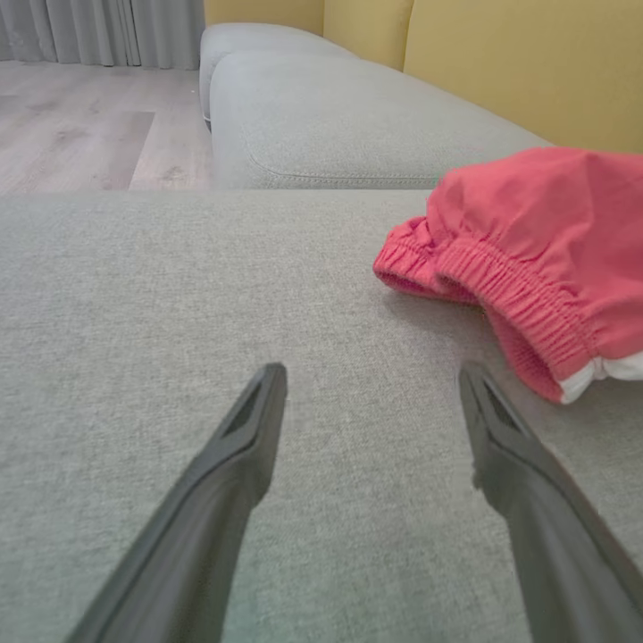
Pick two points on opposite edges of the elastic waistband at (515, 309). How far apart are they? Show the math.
Actual span ≈ 7.1 cm
Opposite edges: (436, 252), (588, 362)
Span in the image = sqrt((588 - 436)^2 + (362 - 252)^2) = 188 px
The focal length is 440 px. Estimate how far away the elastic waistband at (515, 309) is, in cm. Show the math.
Distance from the camera = focal length * actual span / span in the image = 440 * 7.1 / 188 = 16.6 cm
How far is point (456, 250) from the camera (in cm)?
17.3
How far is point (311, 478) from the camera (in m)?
0.140
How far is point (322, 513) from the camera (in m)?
0.132
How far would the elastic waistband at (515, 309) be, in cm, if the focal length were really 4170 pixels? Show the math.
Distance from the camera = focal length * actual span / span in the image = 4170 * 7.1 / 188 = 157.5 cm
